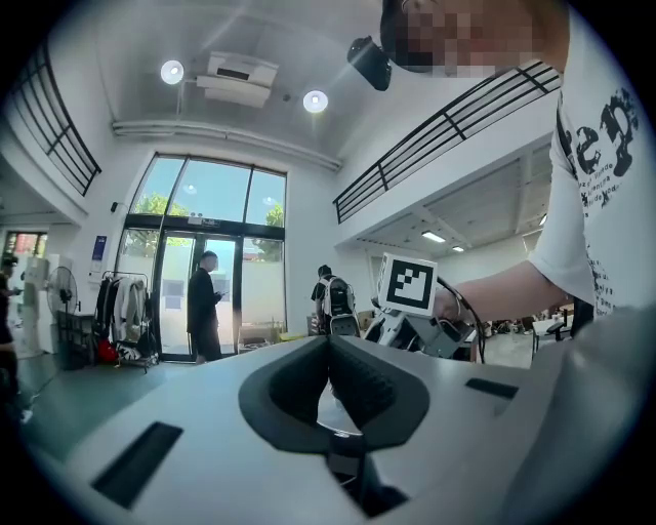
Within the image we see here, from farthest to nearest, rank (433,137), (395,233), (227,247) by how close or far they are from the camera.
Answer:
(395,233)
(227,247)
(433,137)

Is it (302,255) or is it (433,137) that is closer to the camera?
(433,137)

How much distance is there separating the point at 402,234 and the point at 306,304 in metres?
3.898

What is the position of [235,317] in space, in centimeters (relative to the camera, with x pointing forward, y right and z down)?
(327.5, -223.3, 135.8)

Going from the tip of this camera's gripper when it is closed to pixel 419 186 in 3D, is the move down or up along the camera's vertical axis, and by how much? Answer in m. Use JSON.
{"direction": "up", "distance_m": 1.539}

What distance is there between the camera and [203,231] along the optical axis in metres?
3.271

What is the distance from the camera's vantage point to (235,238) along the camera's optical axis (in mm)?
3707

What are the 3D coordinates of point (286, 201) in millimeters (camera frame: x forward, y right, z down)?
(4534, -1292, -1850)

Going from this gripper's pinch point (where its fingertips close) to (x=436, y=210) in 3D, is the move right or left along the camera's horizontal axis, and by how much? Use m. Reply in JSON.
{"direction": "right", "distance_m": 2.892}

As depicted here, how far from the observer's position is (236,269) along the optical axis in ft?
11.659

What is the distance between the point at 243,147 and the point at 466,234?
28.874 ft

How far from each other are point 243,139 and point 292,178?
2010 millimetres

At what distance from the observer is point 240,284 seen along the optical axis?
351.9 centimetres

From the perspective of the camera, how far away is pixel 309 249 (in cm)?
450.8

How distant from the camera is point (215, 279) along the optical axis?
3.281 meters

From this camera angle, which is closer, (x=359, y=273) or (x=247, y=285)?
(x=247, y=285)

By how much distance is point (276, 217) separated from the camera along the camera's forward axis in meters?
4.512

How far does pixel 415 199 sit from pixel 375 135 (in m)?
2.844

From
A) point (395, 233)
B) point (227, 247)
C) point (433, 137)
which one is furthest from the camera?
point (395, 233)

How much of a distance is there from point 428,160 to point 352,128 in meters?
3.496

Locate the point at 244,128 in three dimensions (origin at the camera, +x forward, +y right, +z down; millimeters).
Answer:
(3757, -2728, -4324)

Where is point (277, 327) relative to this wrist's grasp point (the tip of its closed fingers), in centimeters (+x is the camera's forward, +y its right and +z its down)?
(360.2, -132.4, 167.2)

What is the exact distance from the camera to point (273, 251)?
4.177 m

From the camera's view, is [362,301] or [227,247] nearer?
[227,247]

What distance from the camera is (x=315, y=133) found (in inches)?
189.05

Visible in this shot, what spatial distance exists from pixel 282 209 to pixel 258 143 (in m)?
2.295

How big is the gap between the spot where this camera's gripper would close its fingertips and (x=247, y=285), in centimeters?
412.7
